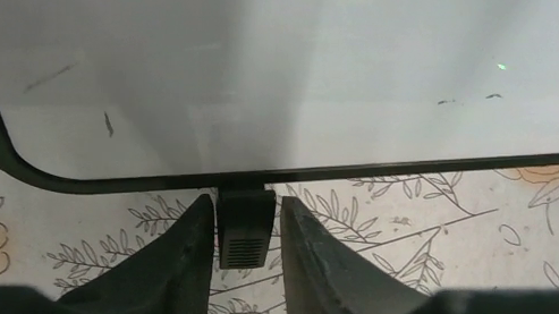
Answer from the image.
**what is distance of the whiteboard at (245, 20) to the camera
Report lengths in centimetres.**
The scene depth at the whiteboard at (245, 20) is 9.1 cm.

